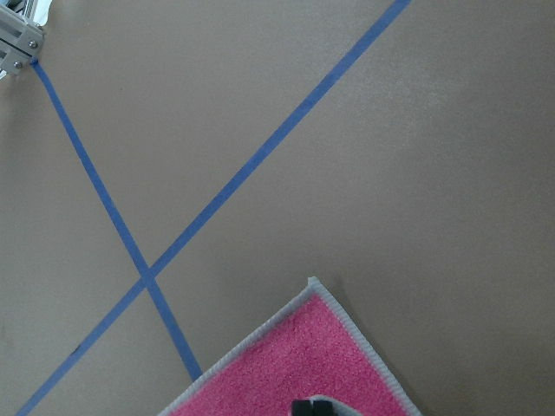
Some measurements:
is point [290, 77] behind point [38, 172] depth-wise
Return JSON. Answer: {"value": false}
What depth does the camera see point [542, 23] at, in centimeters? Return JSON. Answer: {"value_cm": 22.3}
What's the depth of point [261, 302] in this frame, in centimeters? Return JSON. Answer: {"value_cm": 26.4}
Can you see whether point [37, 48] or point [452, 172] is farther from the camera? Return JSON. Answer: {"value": "point [37, 48]"}
